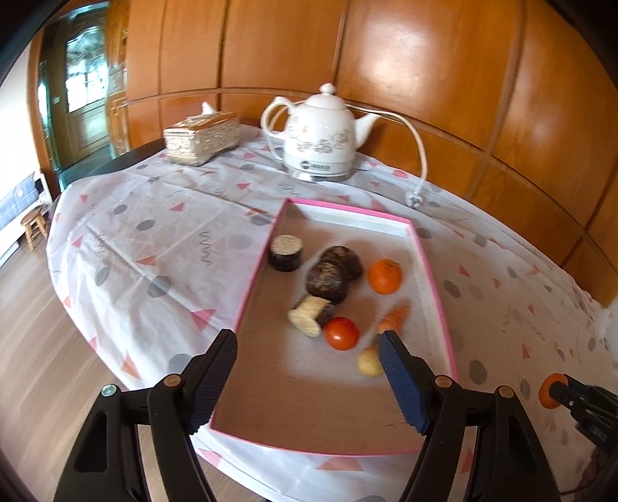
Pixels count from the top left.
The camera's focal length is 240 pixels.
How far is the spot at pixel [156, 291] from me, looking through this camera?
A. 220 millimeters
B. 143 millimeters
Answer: A
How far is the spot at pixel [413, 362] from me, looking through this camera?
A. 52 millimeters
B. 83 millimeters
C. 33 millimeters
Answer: B
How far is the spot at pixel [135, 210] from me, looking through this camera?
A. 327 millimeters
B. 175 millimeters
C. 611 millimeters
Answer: A
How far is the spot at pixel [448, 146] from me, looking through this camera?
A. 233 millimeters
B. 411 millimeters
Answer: B
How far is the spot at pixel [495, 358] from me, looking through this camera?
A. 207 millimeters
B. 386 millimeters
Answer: A
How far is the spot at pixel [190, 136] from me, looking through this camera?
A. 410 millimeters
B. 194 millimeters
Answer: A
